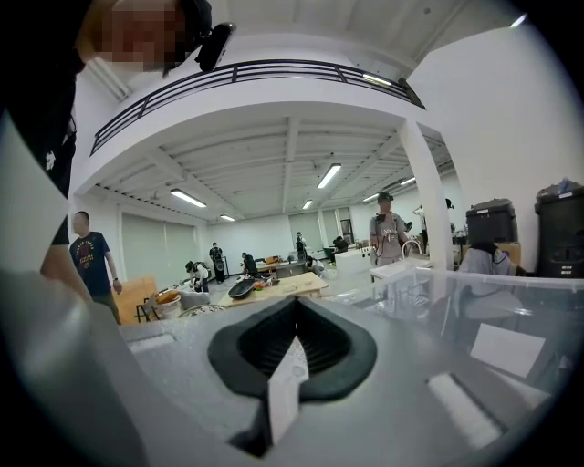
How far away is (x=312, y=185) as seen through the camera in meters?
4.039

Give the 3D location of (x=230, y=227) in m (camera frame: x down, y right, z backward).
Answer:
(-0.069, -2.587, -5.145)

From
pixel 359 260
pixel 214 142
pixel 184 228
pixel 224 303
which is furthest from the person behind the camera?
pixel 184 228

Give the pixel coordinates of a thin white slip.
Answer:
[285,388]

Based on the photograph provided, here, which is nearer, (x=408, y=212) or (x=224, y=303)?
(x=224, y=303)

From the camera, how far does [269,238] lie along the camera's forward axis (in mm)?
5245

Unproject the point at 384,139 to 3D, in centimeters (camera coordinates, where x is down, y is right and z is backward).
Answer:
(-170.2, 166.9, -205.9)

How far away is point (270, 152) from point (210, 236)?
4533 mm

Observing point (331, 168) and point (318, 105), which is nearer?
point (318, 105)

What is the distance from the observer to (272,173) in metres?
2.940

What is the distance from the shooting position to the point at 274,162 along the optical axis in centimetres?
246.6

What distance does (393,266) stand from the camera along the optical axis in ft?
5.076

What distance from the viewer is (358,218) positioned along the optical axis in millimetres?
5026

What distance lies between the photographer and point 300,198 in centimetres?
482.1

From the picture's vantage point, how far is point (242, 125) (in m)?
1.472

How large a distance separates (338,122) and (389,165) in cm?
249.6

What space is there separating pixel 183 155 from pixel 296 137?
5.713 feet

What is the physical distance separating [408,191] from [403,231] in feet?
12.849
